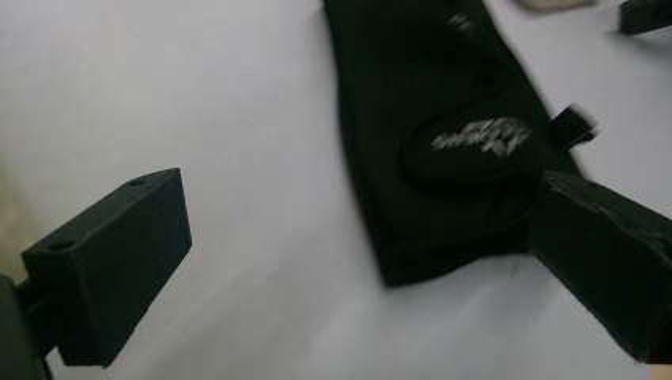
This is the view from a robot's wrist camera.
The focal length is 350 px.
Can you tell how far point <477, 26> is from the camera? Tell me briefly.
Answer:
Depth: 196 mm.
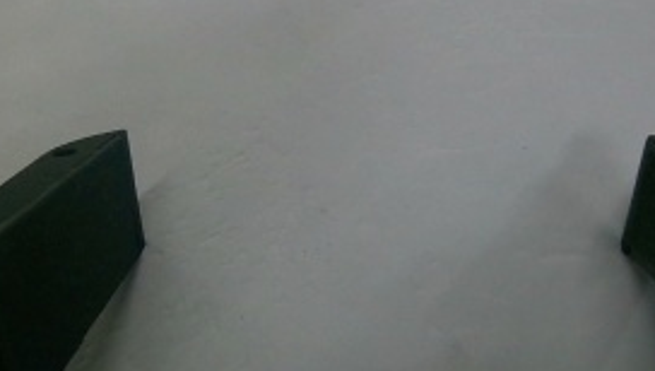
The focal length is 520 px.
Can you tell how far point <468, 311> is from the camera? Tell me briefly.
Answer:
Depth: 93 mm.
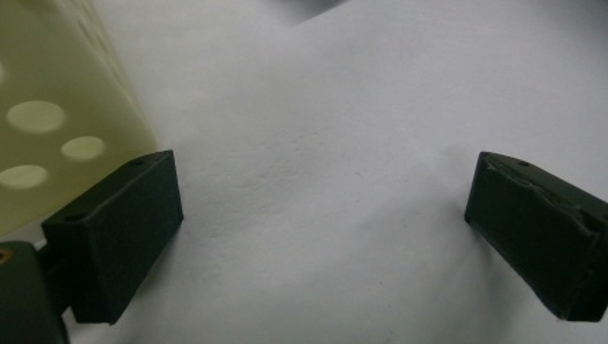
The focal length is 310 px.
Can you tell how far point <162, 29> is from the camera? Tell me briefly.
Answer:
Depth: 131 mm.
